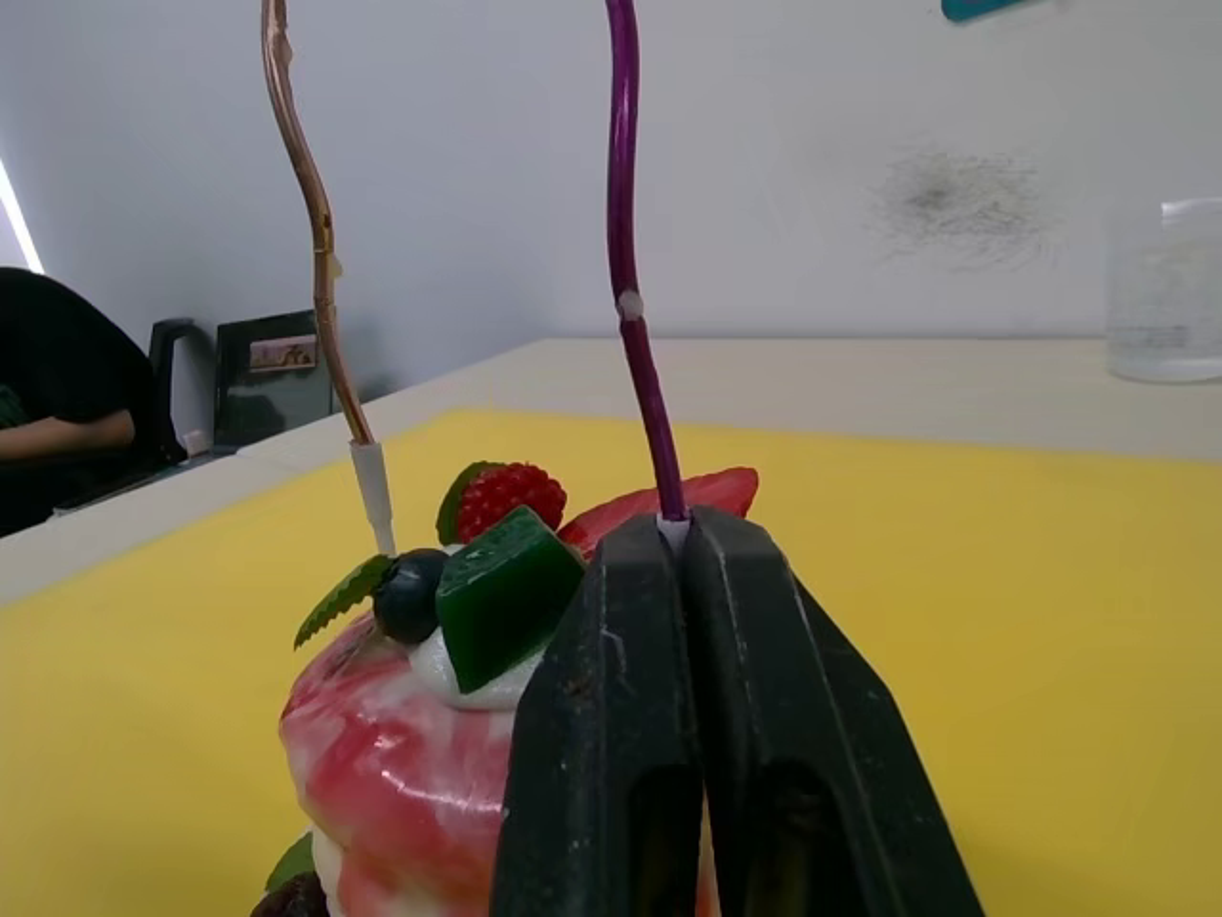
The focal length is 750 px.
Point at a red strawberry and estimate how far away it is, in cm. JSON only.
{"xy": [489, 488], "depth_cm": 13.0}
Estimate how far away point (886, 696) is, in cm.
6.6
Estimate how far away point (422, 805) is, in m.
0.09
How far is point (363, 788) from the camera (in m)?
0.10
